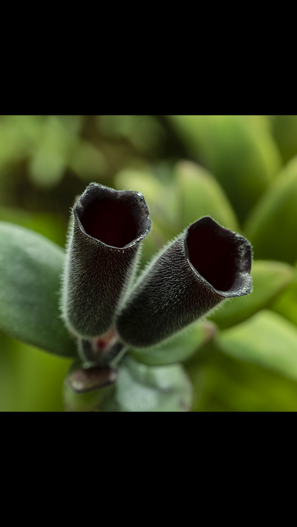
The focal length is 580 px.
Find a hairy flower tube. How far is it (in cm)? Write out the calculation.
Location: (101, 262)
Opposite edges: (82, 355), (115, 191)
Apparent size = √((115 - 82)² + (355 - 191)²) = 167 px
True size ≈ 2.2 cm
Distance from the camera = focal length × true size / apparent size = 580 × 2.2 / 167 = 7.6 cm
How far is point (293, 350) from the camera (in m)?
0.111
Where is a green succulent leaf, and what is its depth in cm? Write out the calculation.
Location: (233, 153)
Opposite edges: (170, 115), (267, 184)
Apparent size = √((267 - 170)² + (184 - 115)²) = 119 px
True size ≈ 2.8 cm
Distance from the camera = focal length × true size / apparent size = 580 × 2.8 / 119 = 13.6 cm
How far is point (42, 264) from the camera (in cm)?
9.2
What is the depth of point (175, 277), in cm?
7.3
